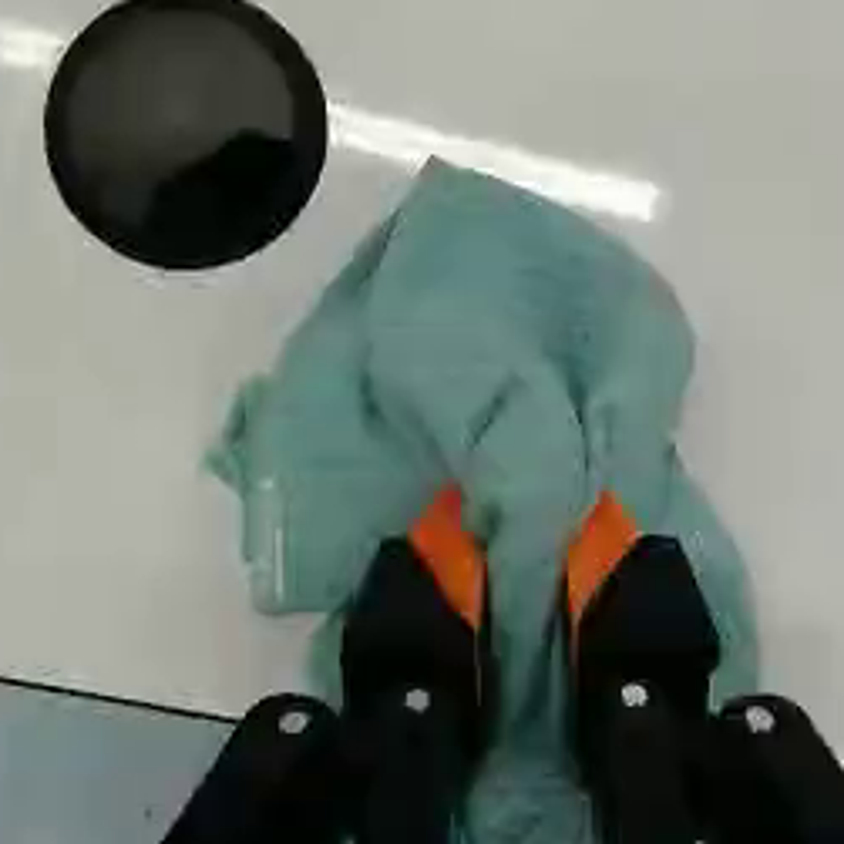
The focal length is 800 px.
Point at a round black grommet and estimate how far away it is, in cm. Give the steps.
Pixel: (186, 105)
Edges: (45, 127), (324, 127)
Span in pixels = 324 - 45 = 279 px
Actual span: about 9.0 cm
Distance from the camera = focal length * actual span / span in pixels = 800 * 9.0 / 279 = 25.8 cm
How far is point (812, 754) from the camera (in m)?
0.117
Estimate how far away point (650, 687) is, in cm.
12.8
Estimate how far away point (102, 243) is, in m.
0.261
